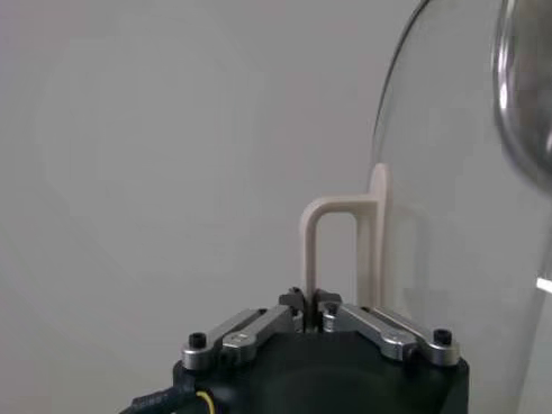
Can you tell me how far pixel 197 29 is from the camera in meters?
0.51

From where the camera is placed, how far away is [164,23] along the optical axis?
1.693 feet

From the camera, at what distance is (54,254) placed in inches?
23.70

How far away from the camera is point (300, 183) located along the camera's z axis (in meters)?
0.54

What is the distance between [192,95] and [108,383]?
0.51 metres

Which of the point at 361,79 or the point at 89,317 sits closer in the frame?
the point at 361,79

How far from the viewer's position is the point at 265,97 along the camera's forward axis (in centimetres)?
52.3

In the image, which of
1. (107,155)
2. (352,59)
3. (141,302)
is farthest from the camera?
(141,302)

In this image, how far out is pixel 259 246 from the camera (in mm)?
568

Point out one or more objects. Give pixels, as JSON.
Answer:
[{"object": "cover", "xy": [454, 236]}]

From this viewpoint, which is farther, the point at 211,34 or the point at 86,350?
the point at 86,350

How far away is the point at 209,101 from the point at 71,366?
0.52m

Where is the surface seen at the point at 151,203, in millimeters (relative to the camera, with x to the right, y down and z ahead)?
(-190, -6, 571)

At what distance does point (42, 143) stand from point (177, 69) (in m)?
0.24

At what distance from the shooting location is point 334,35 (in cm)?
49.8

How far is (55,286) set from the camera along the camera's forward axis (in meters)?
0.62

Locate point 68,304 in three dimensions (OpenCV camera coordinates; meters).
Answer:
(-0.346, 0.162, 0.623)

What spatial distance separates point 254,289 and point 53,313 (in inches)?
13.72
